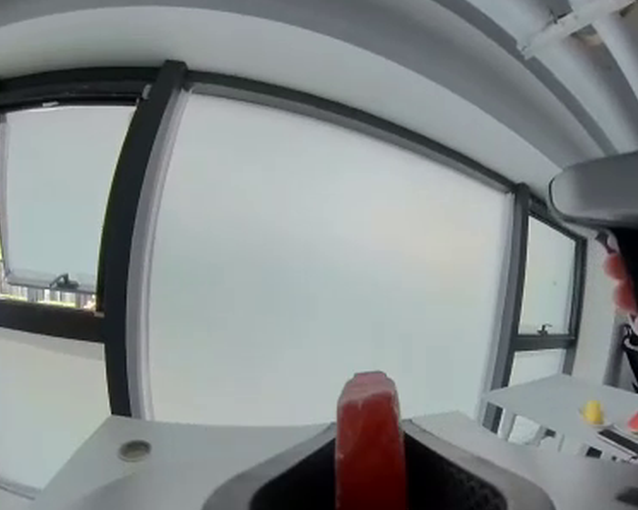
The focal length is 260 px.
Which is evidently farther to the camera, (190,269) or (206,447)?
(190,269)

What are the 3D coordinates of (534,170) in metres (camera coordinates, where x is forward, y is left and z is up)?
(0.962, -0.991, 0.449)

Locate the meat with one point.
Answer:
(368, 464)

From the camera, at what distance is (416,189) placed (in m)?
1.06

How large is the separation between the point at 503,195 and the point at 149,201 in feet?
5.20

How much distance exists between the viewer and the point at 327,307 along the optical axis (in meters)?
0.94

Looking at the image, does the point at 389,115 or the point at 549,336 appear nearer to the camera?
the point at 389,115

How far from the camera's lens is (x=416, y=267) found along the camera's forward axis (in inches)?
40.77

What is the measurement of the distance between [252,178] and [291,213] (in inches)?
7.06

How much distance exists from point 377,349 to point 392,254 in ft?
1.30

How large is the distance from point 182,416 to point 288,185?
0.90 metres

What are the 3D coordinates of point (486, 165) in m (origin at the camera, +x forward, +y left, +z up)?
(1.070, -0.780, 0.463)

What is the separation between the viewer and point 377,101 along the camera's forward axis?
86.9 centimetres

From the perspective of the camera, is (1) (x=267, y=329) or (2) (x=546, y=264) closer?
(1) (x=267, y=329)

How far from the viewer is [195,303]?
834 millimetres

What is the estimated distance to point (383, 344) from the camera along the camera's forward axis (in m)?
0.98

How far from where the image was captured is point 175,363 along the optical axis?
80.0 centimetres

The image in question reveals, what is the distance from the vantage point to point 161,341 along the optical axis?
796mm
